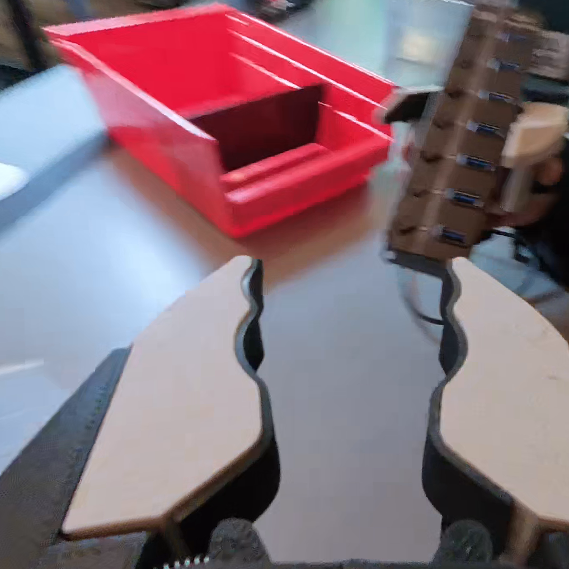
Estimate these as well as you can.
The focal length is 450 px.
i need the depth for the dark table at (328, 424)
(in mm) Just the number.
296
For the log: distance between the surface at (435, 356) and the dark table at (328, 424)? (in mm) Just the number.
101
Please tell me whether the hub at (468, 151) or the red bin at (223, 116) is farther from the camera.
red bin
